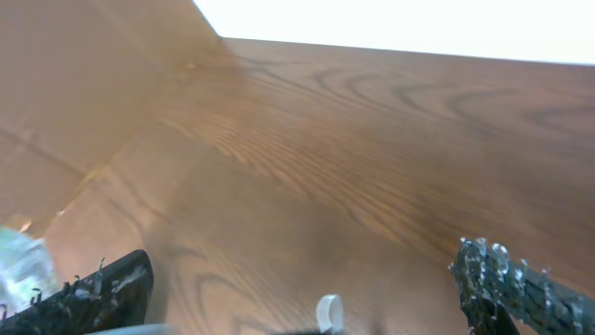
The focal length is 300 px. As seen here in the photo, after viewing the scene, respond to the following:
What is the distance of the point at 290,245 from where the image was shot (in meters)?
0.471

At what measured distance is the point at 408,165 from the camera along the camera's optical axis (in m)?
0.455

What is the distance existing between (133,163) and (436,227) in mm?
762

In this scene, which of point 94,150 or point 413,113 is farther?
point 94,150

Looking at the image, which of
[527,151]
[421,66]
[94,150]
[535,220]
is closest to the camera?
[535,220]

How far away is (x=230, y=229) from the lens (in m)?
0.542

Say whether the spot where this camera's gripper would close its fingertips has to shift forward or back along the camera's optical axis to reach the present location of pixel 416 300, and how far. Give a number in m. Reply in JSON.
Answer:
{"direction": "forward", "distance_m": 0.262}

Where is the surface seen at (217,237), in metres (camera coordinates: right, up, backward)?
(-0.141, -0.130, -0.546)

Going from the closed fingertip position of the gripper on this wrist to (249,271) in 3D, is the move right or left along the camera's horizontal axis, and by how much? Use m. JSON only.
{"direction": "left", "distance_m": 0.072}

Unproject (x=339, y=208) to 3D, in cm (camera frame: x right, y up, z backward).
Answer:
(7.0, -6.6, -46.7)

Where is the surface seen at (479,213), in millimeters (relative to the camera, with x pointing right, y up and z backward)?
(231, -60, -376)

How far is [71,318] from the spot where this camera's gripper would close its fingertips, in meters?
0.057

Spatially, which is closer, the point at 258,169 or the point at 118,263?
the point at 118,263

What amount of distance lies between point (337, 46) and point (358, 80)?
0.143 meters

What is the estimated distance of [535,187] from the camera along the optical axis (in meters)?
0.364

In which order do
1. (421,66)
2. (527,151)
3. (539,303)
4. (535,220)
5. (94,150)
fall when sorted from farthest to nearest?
(94,150) → (421,66) → (527,151) → (535,220) → (539,303)

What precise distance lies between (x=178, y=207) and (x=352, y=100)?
418 mm

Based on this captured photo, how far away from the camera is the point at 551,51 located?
0.431m

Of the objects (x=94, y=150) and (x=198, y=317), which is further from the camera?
(x=94, y=150)

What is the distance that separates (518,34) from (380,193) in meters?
0.308

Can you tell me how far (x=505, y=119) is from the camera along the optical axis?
1.398 ft

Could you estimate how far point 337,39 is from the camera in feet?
2.231

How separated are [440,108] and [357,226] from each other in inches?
9.23

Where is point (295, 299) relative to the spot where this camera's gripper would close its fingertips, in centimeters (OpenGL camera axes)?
(0.1, -15.2, -32.7)

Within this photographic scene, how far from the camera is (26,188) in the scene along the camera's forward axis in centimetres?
78.6

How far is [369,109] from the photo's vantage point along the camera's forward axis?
54.8cm

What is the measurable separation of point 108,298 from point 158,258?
574 mm
